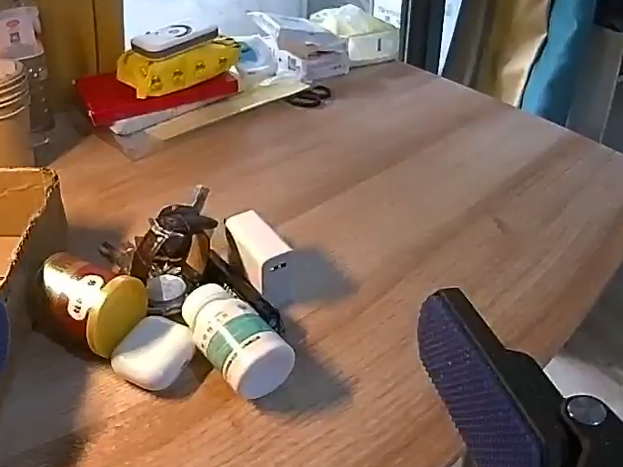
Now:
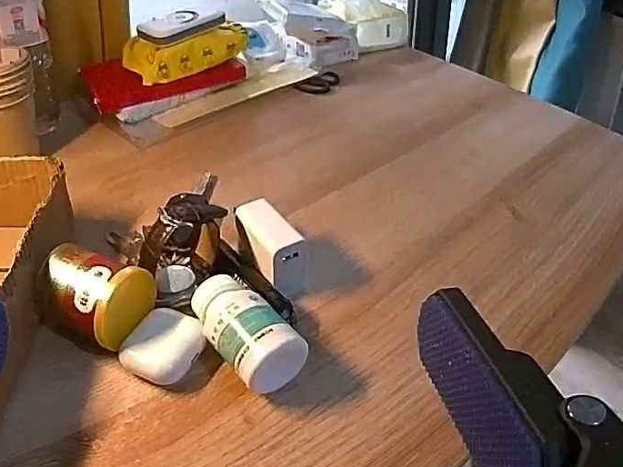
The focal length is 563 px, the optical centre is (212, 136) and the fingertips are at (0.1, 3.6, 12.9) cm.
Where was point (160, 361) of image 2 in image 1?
[151, 367]
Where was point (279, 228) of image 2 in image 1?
[268, 239]
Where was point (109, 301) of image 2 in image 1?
[101, 308]
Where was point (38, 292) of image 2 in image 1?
[32, 299]
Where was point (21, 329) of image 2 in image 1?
[15, 333]
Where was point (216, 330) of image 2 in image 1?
[205, 337]
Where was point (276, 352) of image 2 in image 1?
[263, 359]
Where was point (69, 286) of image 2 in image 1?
[63, 294]
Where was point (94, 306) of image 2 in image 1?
[86, 314]
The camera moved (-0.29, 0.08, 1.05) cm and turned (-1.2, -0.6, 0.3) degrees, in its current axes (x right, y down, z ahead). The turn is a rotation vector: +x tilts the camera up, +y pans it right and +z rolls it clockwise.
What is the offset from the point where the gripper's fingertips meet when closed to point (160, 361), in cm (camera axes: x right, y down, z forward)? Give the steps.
In image 1: (151, 367)
Lens distortion: too large to triangulate
Estimated depth ~ 31.4 cm
Right of the camera ~ -3.1 cm
Down from the camera ~ 13.4 cm
From the fingertips = (right, down, depth) - fingertips = (-3.1, 13.4, 31.4) - (0.1, 3.6, 12.9) = (-3.2, 9.8, 18.5) cm
Between the fingers? no
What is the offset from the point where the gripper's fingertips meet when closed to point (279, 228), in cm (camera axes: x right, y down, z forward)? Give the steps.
In image 1: (268, 239)
Lens distortion: small
With the camera's turn undone = (268, 239) rotated by (1.2, 0.6, -0.3) degrees = (274, 227)
Parallax in x = 274 - 279 = -5 px, too small to triangulate
Estimated depth ~ 37.7 cm
Right of the camera ~ 4.6 cm
Down from the camera ~ 6.3 cm
From the fingertips = (right, down, depth) - fingertips = (4.6, 6.3, 37.7) - (0.1, 3.6, 12.9) = (4.5, 2.7, 24.8) cm
Between the fingers? no
